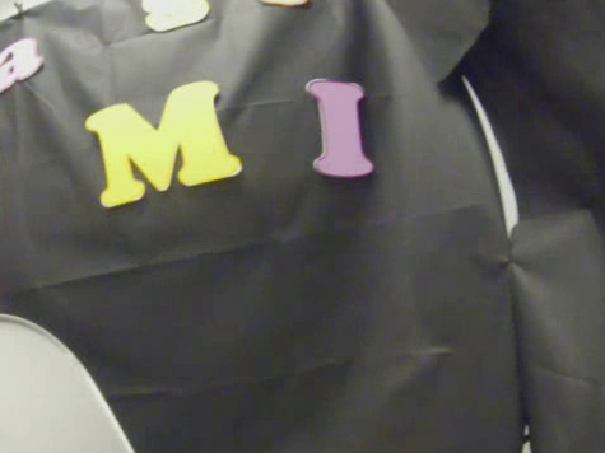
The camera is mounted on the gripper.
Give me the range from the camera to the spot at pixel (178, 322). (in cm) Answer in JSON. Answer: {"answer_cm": 101.7}
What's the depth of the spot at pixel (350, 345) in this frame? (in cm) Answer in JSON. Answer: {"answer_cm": 103.2}
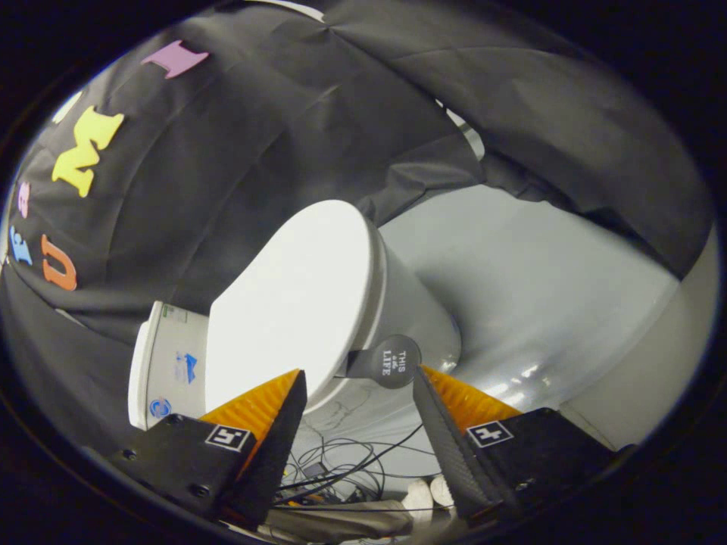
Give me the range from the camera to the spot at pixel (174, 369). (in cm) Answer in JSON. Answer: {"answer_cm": 34.7}
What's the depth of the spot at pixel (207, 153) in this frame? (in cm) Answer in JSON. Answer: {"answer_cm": 60.0}
